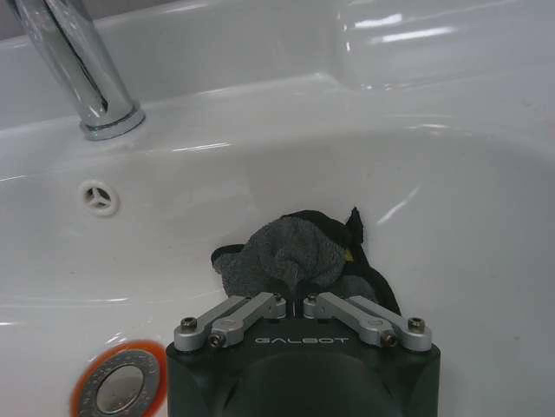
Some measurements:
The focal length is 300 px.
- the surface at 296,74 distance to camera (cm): 26.0
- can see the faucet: Yes.
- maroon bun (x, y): No maroon bun visible.
